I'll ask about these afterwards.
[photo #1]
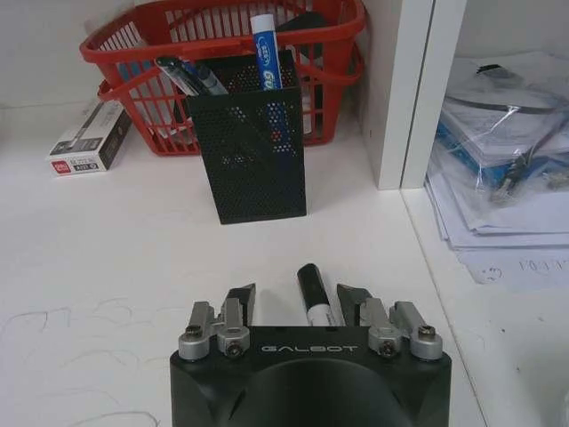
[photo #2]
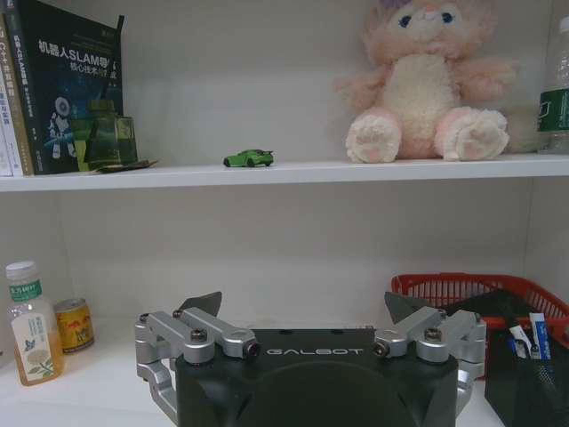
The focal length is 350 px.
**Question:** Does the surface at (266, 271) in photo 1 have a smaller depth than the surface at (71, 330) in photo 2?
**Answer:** yes

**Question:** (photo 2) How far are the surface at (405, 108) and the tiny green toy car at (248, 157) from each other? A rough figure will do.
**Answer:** 24 centimetres

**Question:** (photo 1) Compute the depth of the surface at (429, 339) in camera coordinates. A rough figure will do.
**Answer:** 12 centimetres

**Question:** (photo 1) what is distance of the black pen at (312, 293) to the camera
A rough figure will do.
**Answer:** 22 centimetres

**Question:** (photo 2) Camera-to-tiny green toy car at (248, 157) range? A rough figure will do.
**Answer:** 49 centimetres

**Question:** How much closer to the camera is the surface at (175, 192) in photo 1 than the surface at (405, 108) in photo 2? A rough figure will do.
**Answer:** 17 centimetres

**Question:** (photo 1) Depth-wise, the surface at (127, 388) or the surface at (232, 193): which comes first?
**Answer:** the surface at (127, 388)

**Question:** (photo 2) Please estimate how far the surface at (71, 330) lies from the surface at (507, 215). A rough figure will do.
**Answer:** 84 centimetres

